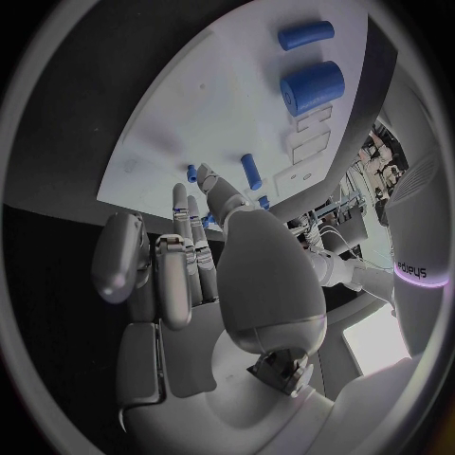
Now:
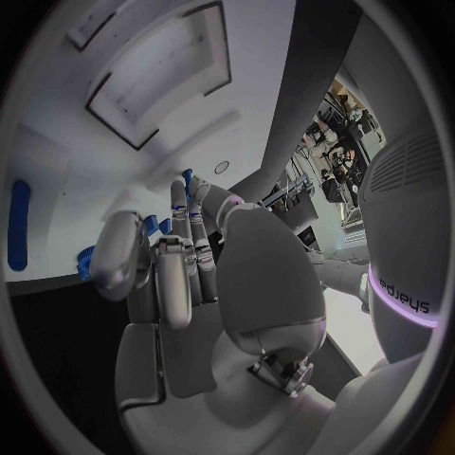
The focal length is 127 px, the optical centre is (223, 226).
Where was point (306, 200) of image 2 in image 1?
[358, 217]
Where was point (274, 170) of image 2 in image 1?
[332, 182]
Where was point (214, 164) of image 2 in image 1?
[304, 175]
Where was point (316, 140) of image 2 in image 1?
[371, 155]
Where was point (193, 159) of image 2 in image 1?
[298, 171]
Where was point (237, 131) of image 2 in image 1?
[318, 160]
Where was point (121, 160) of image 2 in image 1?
[275, 164]
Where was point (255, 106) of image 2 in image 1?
[328, 149]
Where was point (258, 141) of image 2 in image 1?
[325, 165]
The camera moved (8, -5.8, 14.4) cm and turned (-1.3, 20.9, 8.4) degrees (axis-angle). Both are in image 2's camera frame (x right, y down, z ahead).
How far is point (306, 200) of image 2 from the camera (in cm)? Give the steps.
Same point in image 1: (358, 217)
Lens distortion: too large to triangulate
Estimated depth ≈ 130.2 cm
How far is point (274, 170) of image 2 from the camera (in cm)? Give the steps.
Same point in image 1: (332, 182)
Lens distortion: too large to triangulate
Estimated depth ≈ 33.8 cm
